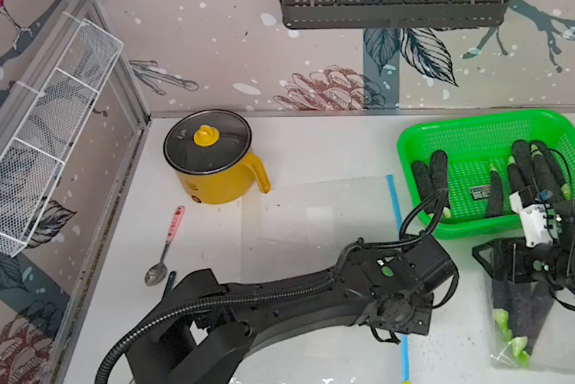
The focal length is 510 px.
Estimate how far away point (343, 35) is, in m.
1.127
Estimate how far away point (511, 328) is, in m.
0.856
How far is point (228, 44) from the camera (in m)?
1.123
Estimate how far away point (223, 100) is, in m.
1.251
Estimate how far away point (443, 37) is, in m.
1.136
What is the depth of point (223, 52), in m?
1.154
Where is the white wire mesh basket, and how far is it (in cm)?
(18, 183), 82.8 cm
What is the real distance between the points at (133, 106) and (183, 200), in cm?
30.7
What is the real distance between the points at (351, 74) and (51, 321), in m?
0.777
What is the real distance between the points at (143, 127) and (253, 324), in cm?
92.5
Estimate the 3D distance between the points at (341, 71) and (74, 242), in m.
0.666
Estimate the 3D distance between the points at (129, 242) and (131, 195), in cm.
11.5
